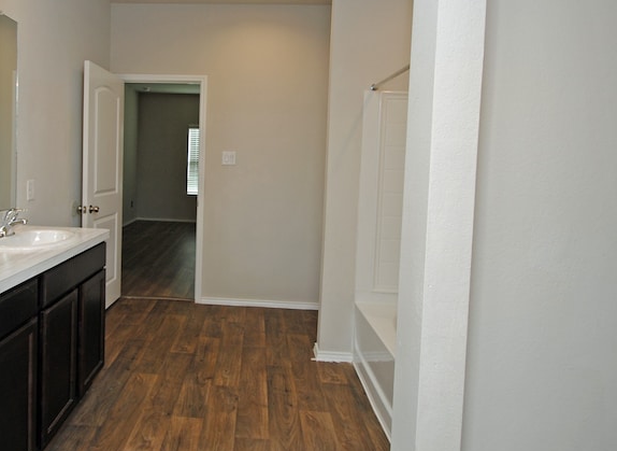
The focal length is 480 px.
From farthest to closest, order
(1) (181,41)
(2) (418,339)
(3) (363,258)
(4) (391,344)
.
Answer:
(1) (181,41) → (3) (363,258) → (4) (391,344) → (2) (418,339)

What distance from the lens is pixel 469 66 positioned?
1.01 m

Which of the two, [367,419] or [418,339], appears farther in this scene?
[367,419]

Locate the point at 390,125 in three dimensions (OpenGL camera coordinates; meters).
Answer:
(0.53, 0.64, -3.09)

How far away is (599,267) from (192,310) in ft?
11.6

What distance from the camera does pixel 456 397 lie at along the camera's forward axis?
42.2 inches

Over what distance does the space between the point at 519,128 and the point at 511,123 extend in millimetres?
25

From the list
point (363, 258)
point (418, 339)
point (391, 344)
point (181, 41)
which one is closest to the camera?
point (418, 339)

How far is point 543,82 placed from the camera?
42.6 inches

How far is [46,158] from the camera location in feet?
10.3

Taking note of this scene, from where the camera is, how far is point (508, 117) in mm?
1077

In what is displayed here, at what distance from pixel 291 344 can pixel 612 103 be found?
2775 mm

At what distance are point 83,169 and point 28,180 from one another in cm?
68

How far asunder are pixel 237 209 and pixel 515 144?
3439 mm

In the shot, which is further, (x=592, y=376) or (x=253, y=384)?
(x=253, y=384)

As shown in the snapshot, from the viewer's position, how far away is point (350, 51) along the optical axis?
3075mm

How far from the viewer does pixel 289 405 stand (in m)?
2.60

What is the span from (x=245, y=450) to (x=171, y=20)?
3561 mm

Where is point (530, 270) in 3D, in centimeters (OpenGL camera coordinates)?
(51, -10, -111)

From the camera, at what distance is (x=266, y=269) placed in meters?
4.40

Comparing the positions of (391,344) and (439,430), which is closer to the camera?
(439,430)

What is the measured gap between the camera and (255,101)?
13.9 ft

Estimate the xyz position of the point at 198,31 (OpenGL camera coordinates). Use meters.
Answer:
(-0.96, 1.69, -4.19)
